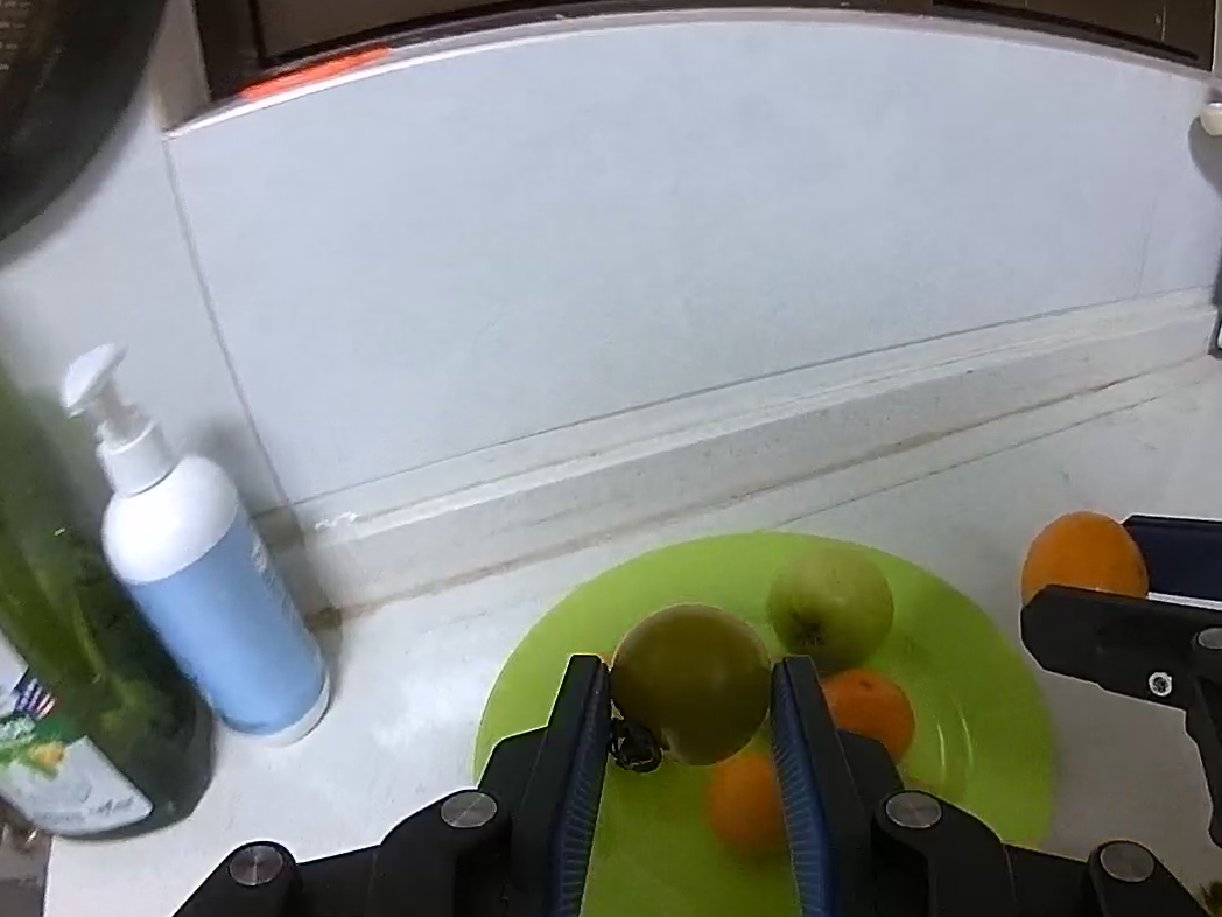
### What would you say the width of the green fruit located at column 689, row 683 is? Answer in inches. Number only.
1.1

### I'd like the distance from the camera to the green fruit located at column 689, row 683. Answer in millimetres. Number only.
111

